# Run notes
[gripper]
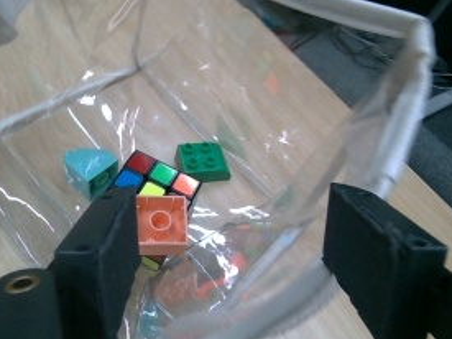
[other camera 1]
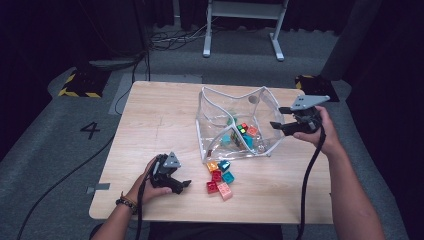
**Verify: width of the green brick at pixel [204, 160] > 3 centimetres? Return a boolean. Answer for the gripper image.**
True

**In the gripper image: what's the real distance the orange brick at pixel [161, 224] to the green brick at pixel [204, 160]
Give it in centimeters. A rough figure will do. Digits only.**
11

